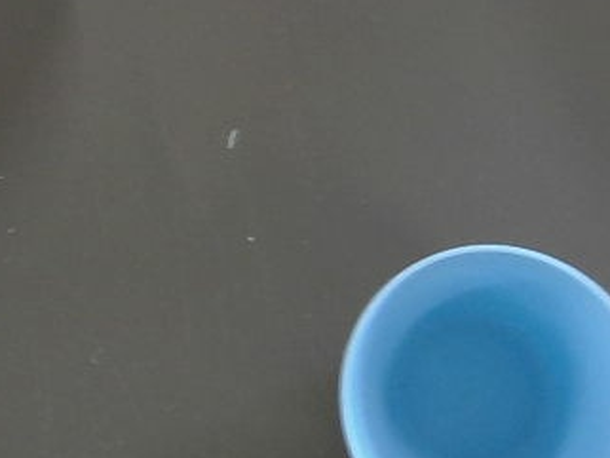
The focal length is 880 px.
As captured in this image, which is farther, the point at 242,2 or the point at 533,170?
the point at 242,2

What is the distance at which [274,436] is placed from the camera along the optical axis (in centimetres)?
29.1

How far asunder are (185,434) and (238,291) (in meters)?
0.049

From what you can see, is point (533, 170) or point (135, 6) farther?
point (135, 6)

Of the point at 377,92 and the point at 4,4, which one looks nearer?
the point at 377,92

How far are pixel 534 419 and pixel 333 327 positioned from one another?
0.235ft

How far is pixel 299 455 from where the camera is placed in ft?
0.949

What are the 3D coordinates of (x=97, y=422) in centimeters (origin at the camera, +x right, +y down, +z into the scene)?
(-6.8, 6.4, 29.8)

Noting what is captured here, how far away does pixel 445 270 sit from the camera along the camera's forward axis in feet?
0.788

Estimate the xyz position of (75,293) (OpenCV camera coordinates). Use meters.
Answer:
(-0.078, 0.022, 0.306)

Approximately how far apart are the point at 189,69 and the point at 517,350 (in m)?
0.149

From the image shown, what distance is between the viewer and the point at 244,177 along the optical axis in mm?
305

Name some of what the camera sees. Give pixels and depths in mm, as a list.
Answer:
- blue cup [504, 405]: 264 mm

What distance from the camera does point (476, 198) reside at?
0.295 meters

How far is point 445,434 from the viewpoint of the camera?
0.265 meters

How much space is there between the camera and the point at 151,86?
31.4cm

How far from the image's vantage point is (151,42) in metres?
0.317

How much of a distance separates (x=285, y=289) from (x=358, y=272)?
0.082 ft
